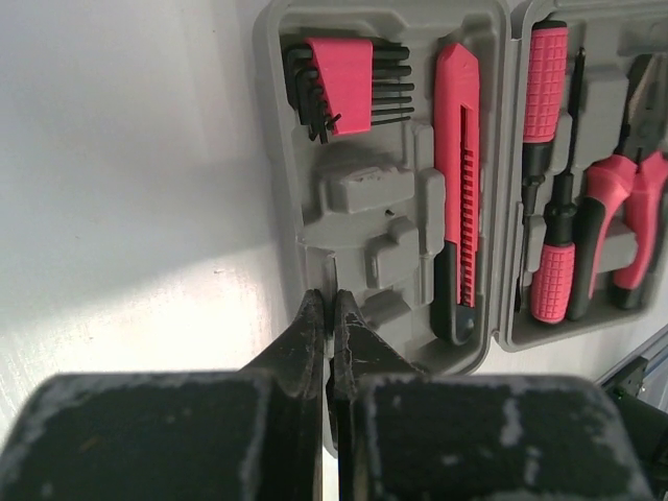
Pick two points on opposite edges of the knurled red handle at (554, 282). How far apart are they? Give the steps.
Actual span: about 2.2 cm
Edge pixels: (534, 279), (571, 285)
Span in the image = sqrt((571 - 534)^2 + (285 - 279)^2) = 37 px
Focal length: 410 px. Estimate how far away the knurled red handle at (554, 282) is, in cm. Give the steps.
Depth = focal length * actual span / span in the image = 410 * 2.2 / 37 = 24.4 cm
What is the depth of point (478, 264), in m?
0.225
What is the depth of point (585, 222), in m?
0.243
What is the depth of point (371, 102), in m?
0.153
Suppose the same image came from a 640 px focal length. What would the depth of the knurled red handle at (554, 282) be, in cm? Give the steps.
Depth = focal length * actual span / span in the image = 640 * 2.2 / 37 = 38.1 cm
